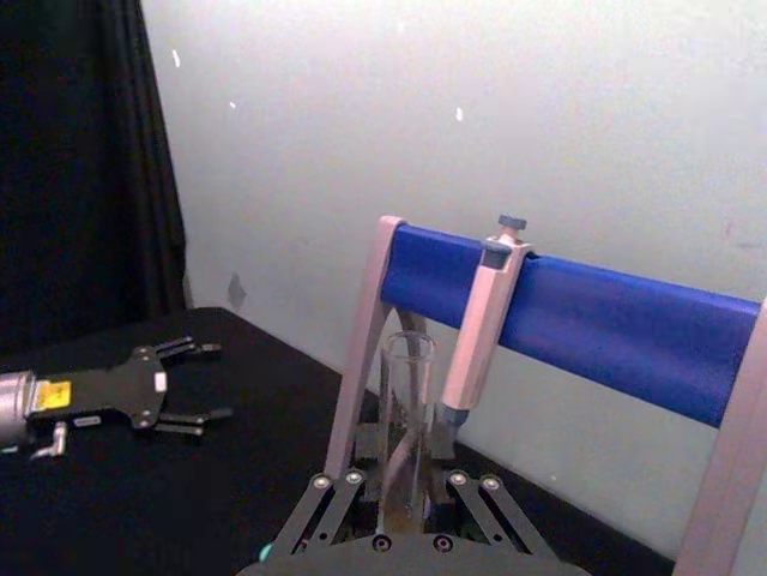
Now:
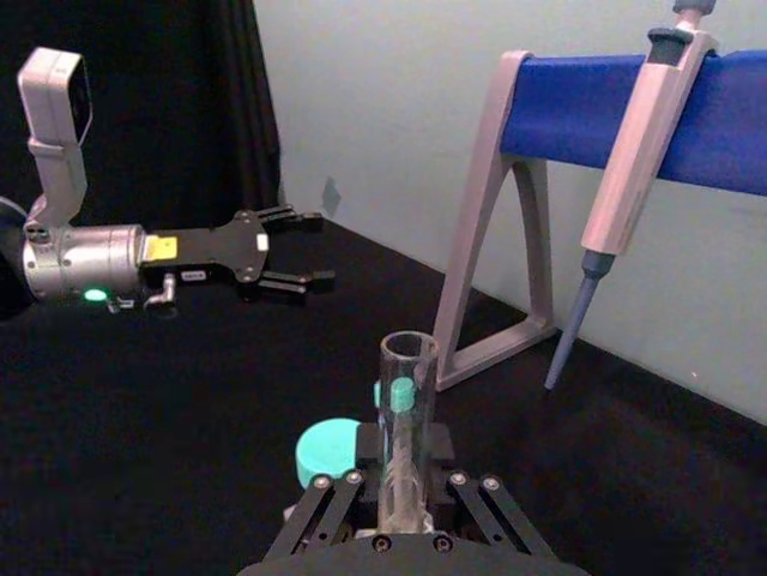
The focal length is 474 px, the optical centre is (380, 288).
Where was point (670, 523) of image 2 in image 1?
out of view
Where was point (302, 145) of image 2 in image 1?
[207, 240]
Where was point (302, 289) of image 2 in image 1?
[199, 431]
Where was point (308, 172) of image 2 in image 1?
[213, 266]
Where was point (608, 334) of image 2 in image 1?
[484, 440]
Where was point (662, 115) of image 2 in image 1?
[495, 304]
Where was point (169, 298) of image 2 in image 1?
[59, 450]
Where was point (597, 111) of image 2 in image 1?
[453, 282]
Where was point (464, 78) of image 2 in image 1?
[356, 208]
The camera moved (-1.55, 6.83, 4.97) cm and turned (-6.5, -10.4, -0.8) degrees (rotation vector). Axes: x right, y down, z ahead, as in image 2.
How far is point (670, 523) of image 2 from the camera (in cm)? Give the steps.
Match in image 1: out of view, so can't triangulate
Depth: about 29.7 cm
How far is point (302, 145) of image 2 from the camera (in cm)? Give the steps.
Match in image 1: (207, 240)
Lens distortion: small
With the camera's turn undone = (207, 240) rotated by (6.5, 10.4, 0.8) degrees = (298, 187)
Parallax in y = 187 - 145 = 42 px
Pixels from centre = 187 - 288 = -101 px
Depth = (focal length * move down - pixels from centre * move ahead) / parallax = (474 * 6.83 - (-101) * 4.97) / 42 = (3237.42 - (-501.97)) / 42 = 3739.39 / 42 = 89.0 cm
